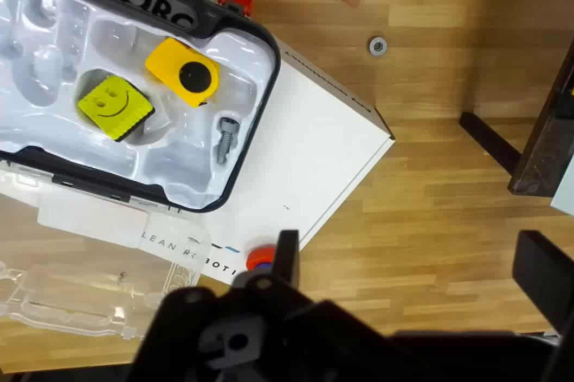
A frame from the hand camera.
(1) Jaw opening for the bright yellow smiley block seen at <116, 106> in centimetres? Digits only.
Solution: 5.3
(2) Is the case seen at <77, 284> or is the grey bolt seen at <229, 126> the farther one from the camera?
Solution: case
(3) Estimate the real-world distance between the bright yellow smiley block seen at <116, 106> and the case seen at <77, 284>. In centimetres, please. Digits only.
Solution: 36.2
